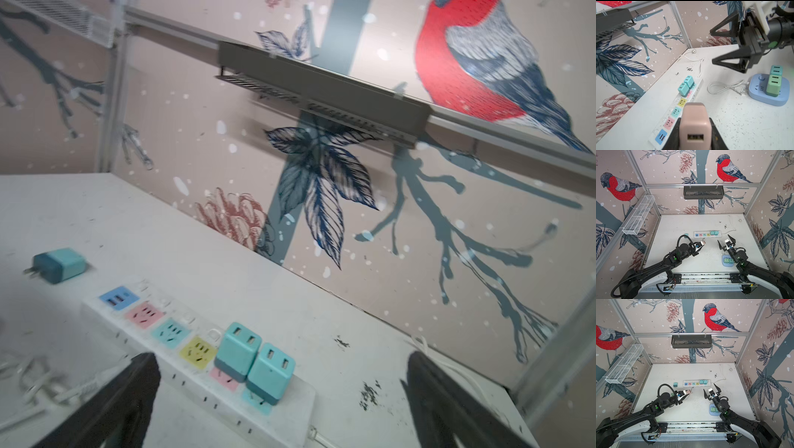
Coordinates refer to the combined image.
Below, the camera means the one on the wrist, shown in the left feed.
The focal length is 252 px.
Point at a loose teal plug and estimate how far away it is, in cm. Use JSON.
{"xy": [61, 264], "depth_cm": 34.4}
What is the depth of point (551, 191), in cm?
46.6
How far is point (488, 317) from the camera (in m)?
0.53
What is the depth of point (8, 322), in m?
0.28
